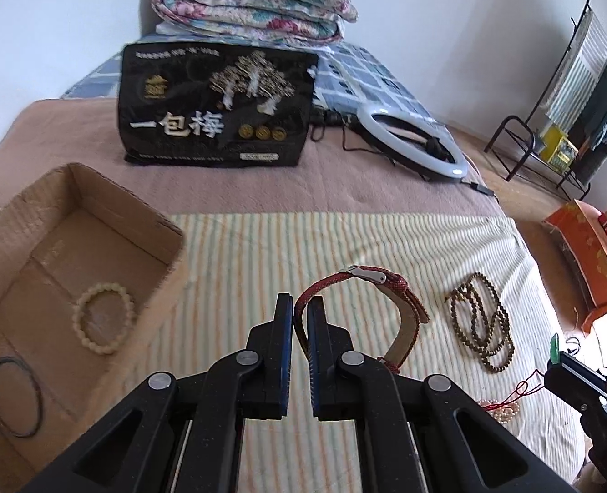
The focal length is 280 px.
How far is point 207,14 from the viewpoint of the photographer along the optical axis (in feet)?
2.194

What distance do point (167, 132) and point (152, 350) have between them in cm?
23.6

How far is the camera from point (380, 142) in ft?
1.416

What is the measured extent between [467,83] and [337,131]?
1.667 m

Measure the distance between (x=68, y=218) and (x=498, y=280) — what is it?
0.546 meters

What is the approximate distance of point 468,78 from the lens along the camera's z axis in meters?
1.379

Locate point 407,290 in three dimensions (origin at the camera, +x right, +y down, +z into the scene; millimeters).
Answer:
(47, 20, 120)

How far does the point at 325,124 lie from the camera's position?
1.483ft

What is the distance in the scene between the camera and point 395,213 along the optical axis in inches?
13.96

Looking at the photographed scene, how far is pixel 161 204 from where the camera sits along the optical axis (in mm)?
270

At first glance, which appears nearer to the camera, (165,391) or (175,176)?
(165,391)

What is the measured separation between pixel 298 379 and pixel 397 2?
1704mm

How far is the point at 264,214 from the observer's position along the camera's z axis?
0.959 feet

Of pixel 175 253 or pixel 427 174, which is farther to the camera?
pixel 427 174

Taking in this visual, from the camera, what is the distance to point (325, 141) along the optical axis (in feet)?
1.404

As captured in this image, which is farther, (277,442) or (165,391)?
(277,442)

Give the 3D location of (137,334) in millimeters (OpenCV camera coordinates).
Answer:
(-103, 56, 146)

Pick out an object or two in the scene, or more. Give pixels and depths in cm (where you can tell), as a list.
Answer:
- watch [370, 304]: 26.4 cm
- tan cardboard box [128, 213]: 20.2 cm
- bag [217, 104]: 28.0 cm
- bracelet [103, 320]
